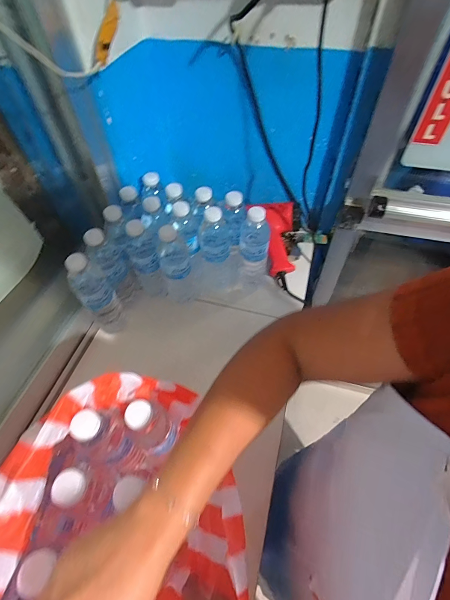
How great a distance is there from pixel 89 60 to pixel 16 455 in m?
0.561

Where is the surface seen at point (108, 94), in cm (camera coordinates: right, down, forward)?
(-24.3, -42.8, 63.2)

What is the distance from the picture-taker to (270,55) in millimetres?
538

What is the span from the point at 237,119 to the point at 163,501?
69.6 cm

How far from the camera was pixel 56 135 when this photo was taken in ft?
1.877

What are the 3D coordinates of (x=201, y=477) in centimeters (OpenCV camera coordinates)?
(-2.1, 15.9, 27.2)

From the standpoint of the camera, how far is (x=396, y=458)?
23.0cm

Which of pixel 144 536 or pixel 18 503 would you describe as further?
pixel 18 503

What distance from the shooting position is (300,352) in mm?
303

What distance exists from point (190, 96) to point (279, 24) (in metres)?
0.212

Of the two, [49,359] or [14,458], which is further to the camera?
[49,359]

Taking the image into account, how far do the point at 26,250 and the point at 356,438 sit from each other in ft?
1.665

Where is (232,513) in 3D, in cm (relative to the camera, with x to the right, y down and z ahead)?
(0.8, 23.3, 33.2)

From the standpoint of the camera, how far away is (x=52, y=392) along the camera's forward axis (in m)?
0.574

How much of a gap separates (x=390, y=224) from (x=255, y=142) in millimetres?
359

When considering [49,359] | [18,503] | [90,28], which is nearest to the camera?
[18,503]

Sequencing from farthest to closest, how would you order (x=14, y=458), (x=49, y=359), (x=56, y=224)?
(x=56, y=224), (x=49, y=359), (x=14, y=458)

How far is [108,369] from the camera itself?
63.9 cm

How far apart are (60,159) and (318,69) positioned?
50.5 centimetres

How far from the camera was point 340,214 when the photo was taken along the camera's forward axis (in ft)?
2.253

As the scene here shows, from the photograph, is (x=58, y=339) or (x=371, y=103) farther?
(x=371, y=103)

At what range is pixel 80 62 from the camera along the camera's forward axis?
0.467m

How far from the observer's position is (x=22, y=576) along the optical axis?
277 mm
